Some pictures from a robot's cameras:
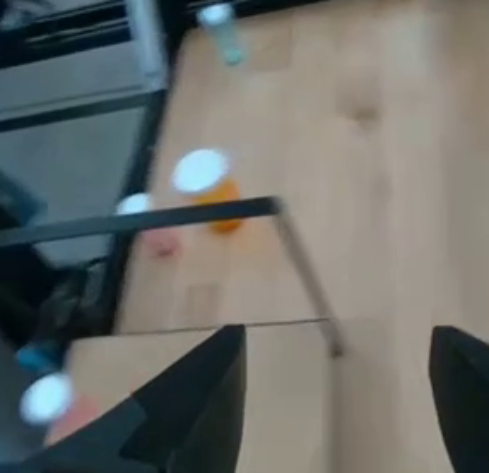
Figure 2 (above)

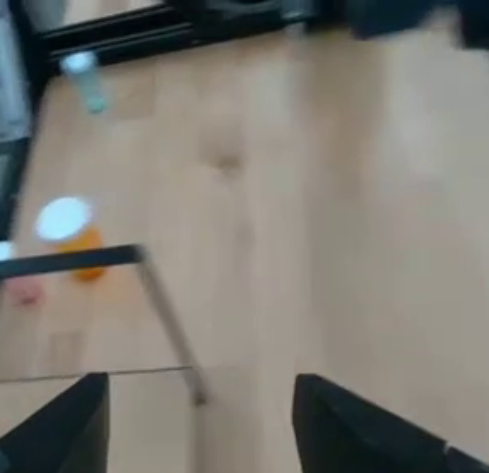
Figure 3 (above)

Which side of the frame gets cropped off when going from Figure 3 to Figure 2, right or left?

Right.

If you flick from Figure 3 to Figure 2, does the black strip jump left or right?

Right.

